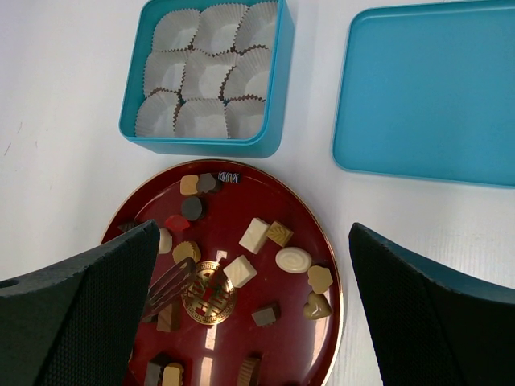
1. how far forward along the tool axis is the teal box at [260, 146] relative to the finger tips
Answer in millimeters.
165 mm
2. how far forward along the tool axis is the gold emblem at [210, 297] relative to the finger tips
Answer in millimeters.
54 mm
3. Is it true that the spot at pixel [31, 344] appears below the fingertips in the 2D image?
yes
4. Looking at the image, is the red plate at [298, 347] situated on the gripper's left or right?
right
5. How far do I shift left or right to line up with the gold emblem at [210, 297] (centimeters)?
5.2 cm to the left
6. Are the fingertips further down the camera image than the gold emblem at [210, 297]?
no
